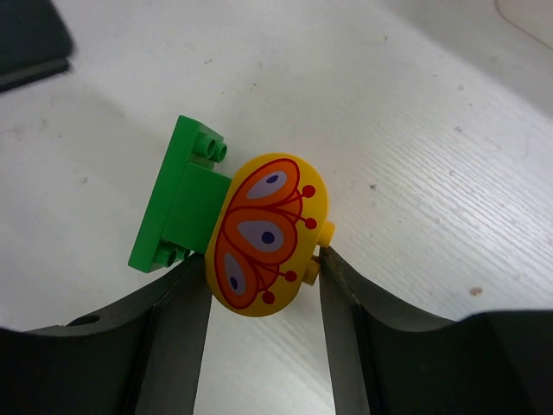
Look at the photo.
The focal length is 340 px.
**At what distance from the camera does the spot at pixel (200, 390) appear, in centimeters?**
19.0 cm.

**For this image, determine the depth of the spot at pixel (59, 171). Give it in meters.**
0.201 m.

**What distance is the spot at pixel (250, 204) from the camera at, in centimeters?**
12.2 cm.

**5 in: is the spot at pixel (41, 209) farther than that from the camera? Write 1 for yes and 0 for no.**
1

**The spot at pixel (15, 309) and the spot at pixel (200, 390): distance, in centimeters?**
12.6 cm.

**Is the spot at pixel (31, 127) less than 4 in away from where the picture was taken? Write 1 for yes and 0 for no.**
0

